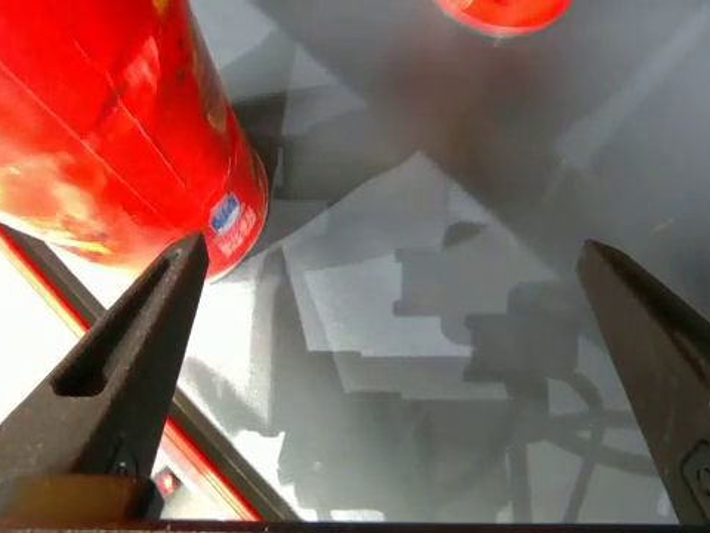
The distance from the camera to the spot at pixel [542, 436] is 0.18 m.
Out of the spot at pixel [218, 240] and the spot at pixel [411, 133], the one further from the camera is the spot at pixel [411, 133].
The depth of the spot at pixel [505, 110] is 0.21 m.
